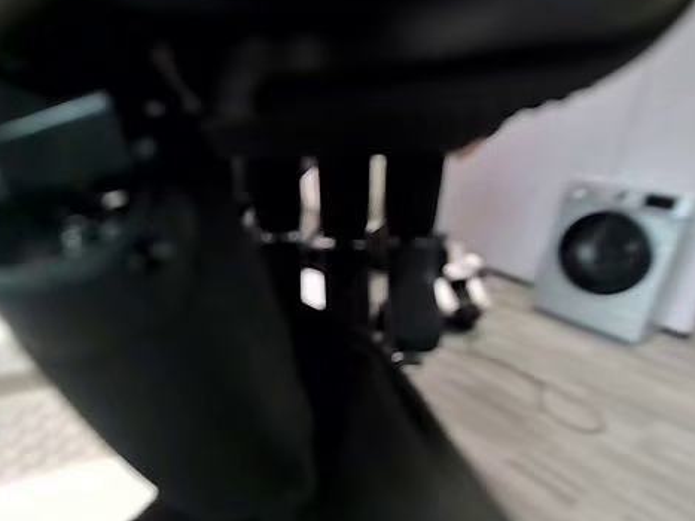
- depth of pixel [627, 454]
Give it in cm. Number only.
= 110.3
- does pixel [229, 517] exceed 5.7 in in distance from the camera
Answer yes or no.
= no
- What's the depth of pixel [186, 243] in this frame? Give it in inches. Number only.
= 2.1
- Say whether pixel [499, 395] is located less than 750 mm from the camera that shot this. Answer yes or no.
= no
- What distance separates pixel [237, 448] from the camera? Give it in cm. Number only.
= 6.7
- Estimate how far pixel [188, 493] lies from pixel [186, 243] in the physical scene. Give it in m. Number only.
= 0.041
